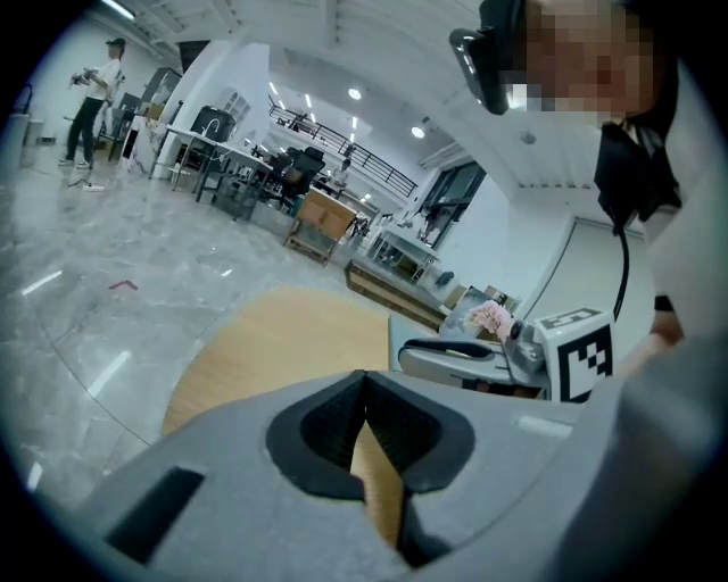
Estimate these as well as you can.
distance from camera to the spot at (422,357) = 14.3 cm
3D dist the spot at (347,260) to the spot at (422,357) = 235.2 cm
estimated depth of the spot at (248,297) = 84.8 cm
viewer distance to the spot at (258,240) = 163.3 cm
